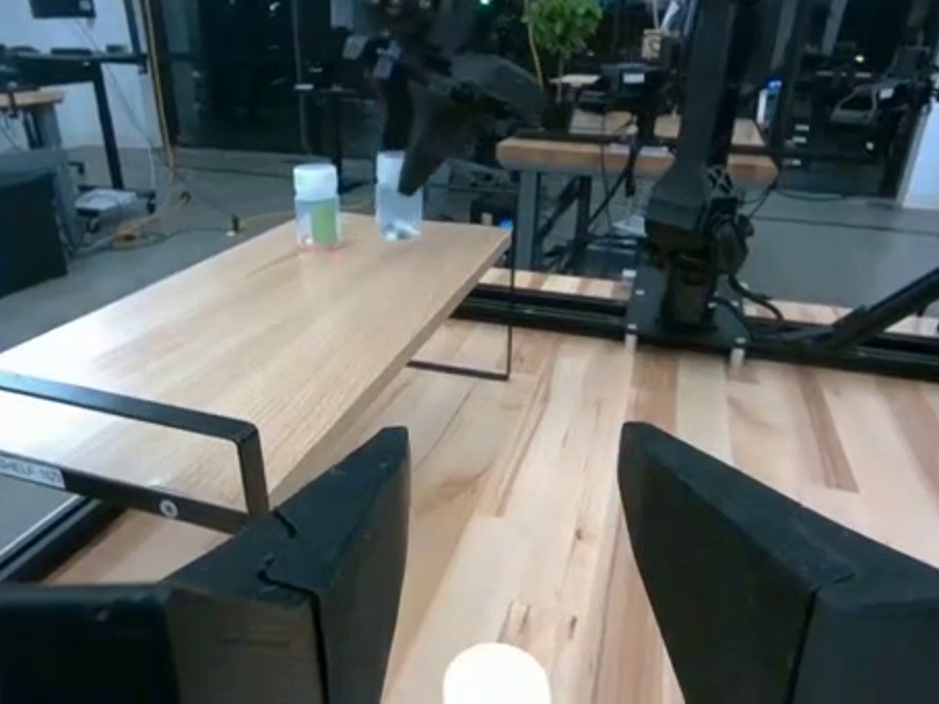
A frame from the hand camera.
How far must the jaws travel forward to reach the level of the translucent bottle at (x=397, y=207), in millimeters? 401 millimeters.
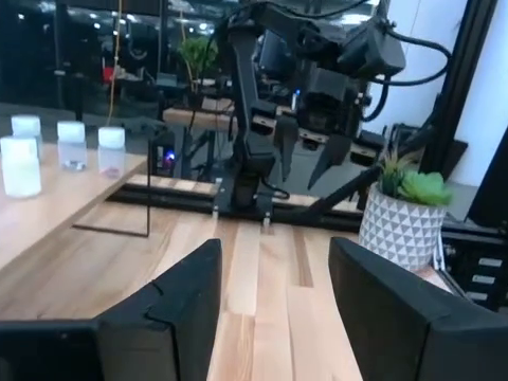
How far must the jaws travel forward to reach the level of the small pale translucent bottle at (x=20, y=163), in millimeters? 241 millimeters.
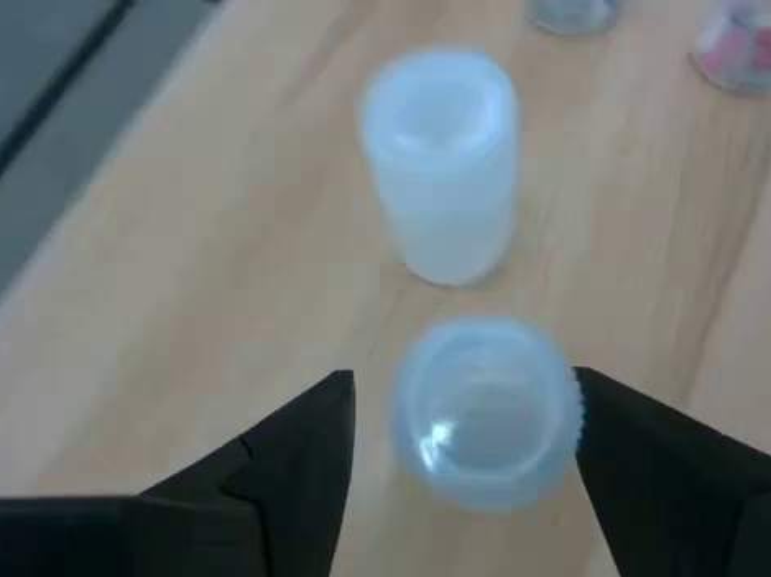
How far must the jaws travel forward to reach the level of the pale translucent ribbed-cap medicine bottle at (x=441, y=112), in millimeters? 15 millimeters.
